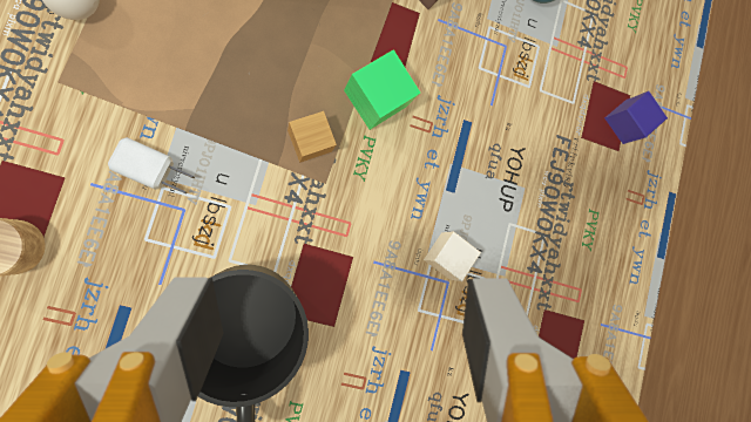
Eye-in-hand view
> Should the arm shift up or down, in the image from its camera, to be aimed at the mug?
down
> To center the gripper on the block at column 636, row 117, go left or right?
right
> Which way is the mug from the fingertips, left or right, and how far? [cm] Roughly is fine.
left 8
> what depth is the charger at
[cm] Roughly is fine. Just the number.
34
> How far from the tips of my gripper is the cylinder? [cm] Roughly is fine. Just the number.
28
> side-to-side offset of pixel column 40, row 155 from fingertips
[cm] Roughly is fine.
left 23
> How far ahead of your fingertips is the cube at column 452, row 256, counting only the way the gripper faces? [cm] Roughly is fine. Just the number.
21
